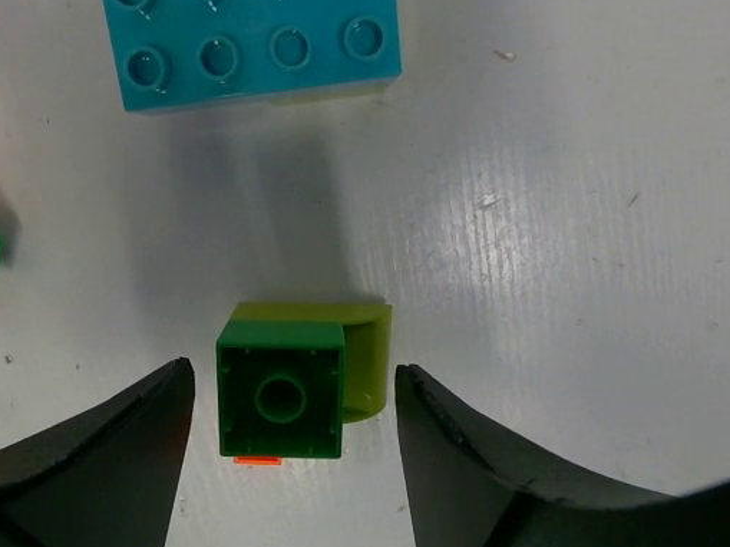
Q1. For reaching the teal block at (248,25), does the dark green cube at (280,391) go up or down in the picture?
A1. up

Q2. Is the dark green cube at (280,391) too wide for the fingers, given they open to 1 centimeter? Yes or no?
A2. yes

Q3. Must the teal block at (248,25) go left or right to be in the horizontal centre of the picture?
A3. right

